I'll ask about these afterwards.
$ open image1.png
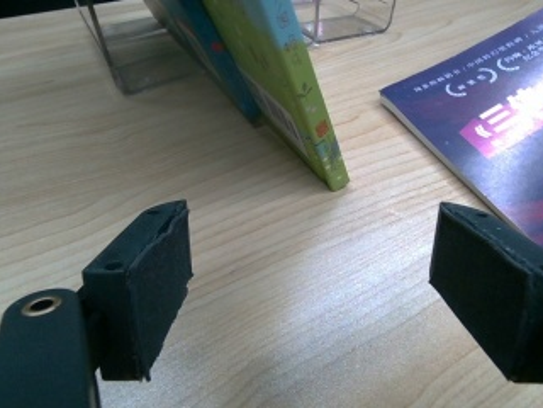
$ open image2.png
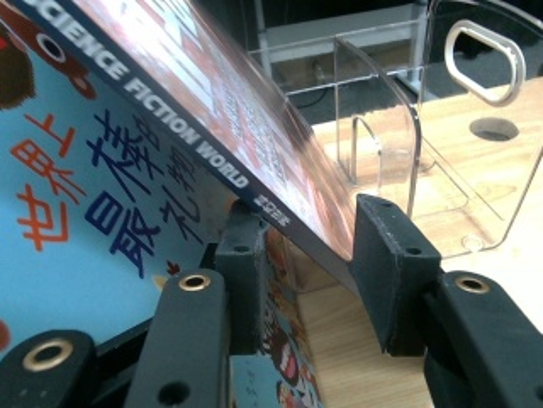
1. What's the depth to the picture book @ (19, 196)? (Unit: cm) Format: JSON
{"value_cm": 9.0}
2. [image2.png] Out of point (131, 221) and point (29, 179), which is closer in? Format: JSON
{"value": "point (29, 179)"}
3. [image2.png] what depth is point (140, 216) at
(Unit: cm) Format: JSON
{"value_cm": 13.1}
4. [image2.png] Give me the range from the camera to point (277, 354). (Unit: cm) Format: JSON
{"value_cm": 17.9}
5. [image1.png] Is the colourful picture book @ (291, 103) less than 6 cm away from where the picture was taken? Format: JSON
{"value": false}
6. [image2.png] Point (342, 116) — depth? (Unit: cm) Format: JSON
{"value_cm": 30.8}
